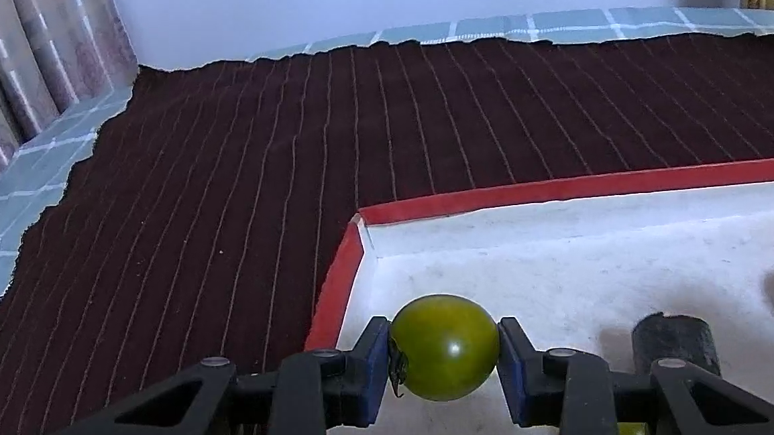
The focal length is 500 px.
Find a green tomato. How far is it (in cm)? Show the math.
Position in the image: (446, 338)
Opposite edges: (444, 294), (444, 400)
Size in pixels = 400 − 294 = 106 px
Real size ≈ 3.0 cm
Distance from the camera = focal length × real size ÷ size in pixels = 500 × 3.0 ÷ 106 = 14.2 cm
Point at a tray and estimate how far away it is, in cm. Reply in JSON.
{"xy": [580, 257], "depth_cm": 24.7}
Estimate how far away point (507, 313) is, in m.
0.229
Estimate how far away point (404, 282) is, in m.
0.251
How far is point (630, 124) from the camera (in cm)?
33.9
